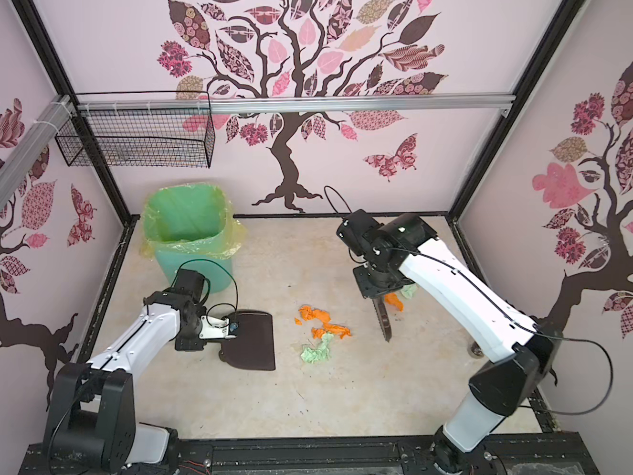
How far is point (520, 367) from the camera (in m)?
0.419
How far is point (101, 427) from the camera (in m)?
0.424
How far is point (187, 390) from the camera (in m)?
0.871
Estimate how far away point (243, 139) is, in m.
1.046
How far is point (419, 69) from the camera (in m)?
0.893
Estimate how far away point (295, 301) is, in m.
1.009
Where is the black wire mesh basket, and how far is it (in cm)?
(110, 129), 95.2 cm
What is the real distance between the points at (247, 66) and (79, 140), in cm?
52.6
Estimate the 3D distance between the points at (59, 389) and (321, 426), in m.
0.582
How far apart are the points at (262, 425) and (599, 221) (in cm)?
85.5
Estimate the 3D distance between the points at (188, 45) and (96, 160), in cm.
44.7
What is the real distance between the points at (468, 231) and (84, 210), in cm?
126.0
